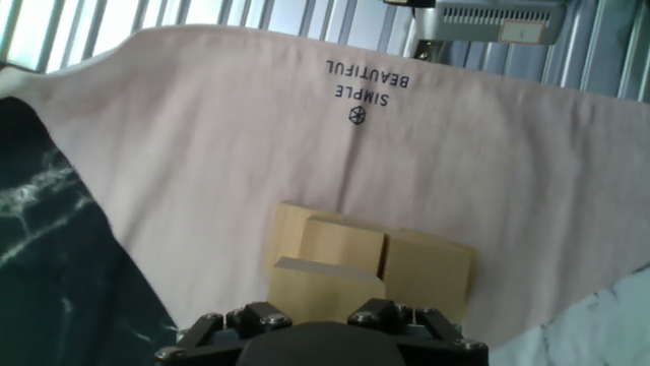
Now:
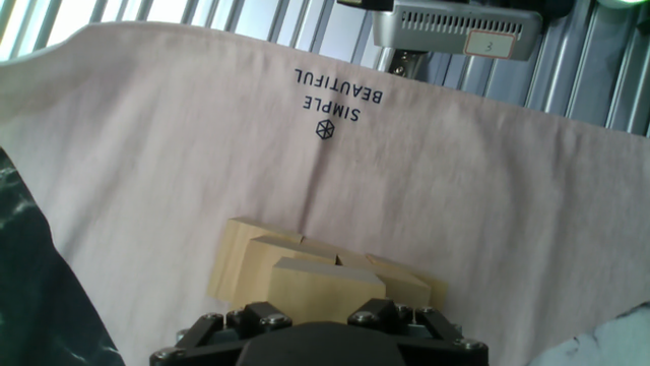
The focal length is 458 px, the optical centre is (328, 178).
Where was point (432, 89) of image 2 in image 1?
[455, 72]
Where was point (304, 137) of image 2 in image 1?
[338, 124]
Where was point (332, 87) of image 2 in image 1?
[362, 76]
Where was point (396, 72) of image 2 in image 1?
[421, 57]
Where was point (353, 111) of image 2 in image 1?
[383, 96]
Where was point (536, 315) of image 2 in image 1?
[560, 275]
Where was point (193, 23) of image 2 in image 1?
[230, 21]
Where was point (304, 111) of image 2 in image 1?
[336, 99]
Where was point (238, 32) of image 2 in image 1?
[271, 28]
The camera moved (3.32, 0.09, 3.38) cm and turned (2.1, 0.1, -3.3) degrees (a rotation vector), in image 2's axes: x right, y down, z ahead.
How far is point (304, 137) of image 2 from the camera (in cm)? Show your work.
In image 1: (338, 124)
Lens distortion: small
Without the rotation = (338, 124) rotated by (-2.1, -0.1, 3.3) degrees = (340, 142)
Disparity in x = 340 - 304 = 36 px
Pixels from centre = 340 - 328 = 12 px
Depth = (focal length * move right - pixels from centre * move ahead) / disparity = (458 * 3.32 - 12 * 3.38) / 36 = (1520.56 - 40.56) / 36 = 1480 / 36 = 41.1 cm
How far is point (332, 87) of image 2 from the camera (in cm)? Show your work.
In image 1: (362, 76)
Lens distortion: small
Without the rotation = (362, 76) rotated by (-2.1, -0.1, 3.3) degrees = (366, 96)
Disparity in x = 366 - 332 = 34 px
Pixels from centre = 366 - 328 = 38 px
Depth = (focal length * move right - pixels from centre * move ahead) / disparity = (458 * 3.32 - 38 * 3.38) / 34 = (1520.56 - 128.44) / 34 = 1392.12 / 34 = 40.9 cm
